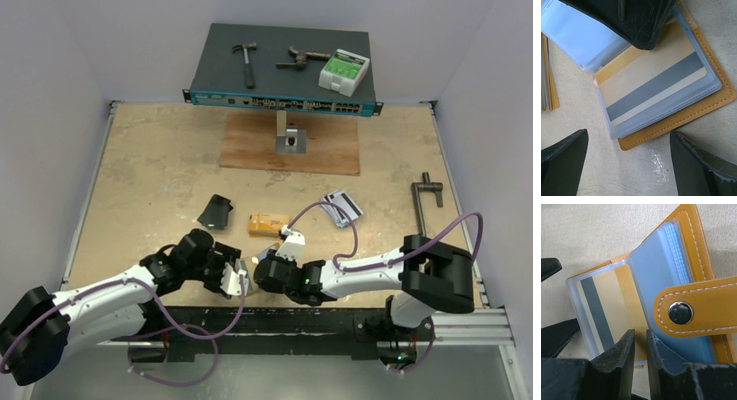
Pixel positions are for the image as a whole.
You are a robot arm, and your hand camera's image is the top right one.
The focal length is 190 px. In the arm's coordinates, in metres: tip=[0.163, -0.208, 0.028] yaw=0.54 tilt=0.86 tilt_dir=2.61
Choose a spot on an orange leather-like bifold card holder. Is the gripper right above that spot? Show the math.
Orange leather-like bifold card holder: pixel (715, 101)
Spot straight below the gripper: (634, 132)
Offset right in the picture ~ 0.062 m
Offset up in the picture ~ 0.029 m
Picture right, in the arm's axes = (cos(yaw), sin(yaw)) = (cos(0.54), sin(0.54)) = (0.858, 0.514)
Picture up, in the arm's axes = (-sin(yaw), cos(yaw)) = (-0.514, 0.858)
Move = offset right * picture right + offset up * picture up = 0.062 * (0.858, 0.514) + 0.029 * (-0.514, 0.858) = (0.038, 0.057) m
Target = tip + move = (0.163, -0.208) + (0.038, 0.057) = (0.201, -0.151) m
Distance to move = sqrt(0.038**2 + 0.057**2) = 0.069 m
Lined up (within 0.02 m)? 0.069 >= 0.02, so no
